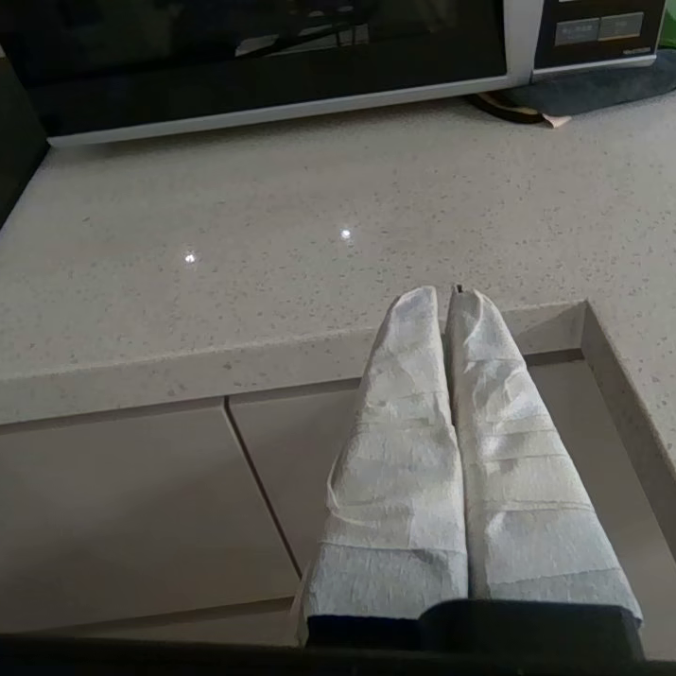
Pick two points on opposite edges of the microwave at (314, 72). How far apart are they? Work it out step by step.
Real span ~ 41.3 cm
Opposite edges: (15, 72), (573, 72)
Apparent span = 573 - 15 = 558 px
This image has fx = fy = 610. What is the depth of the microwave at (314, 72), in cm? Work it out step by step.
Depth = focal length * real span / apparent span = 610 * 41.3 / 558 = 45.1 cm
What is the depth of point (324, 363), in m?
0.335
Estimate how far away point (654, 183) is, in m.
0.404
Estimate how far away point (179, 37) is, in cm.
42.8
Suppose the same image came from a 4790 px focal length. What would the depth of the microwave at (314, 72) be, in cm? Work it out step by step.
Depth = focal length * real span / apparent span = 4790 * 41.3 / 558 = 354.5 cm
